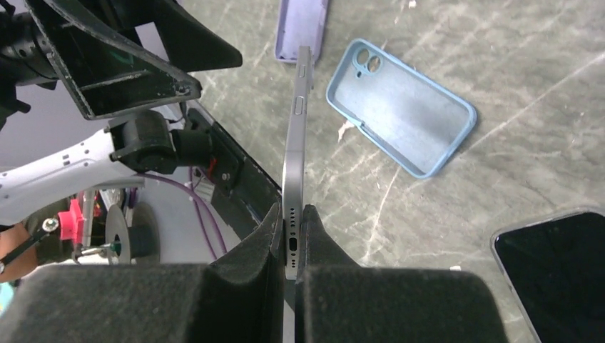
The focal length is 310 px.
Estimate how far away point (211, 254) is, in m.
0.560
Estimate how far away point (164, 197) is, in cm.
70.4
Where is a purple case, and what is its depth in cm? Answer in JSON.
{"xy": [301, 23], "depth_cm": 38.4}
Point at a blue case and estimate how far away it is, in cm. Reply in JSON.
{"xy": [412, 117], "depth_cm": 28.8}
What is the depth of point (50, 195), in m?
0.434
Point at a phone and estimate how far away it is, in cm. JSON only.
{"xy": [292, 181], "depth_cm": 10.9}
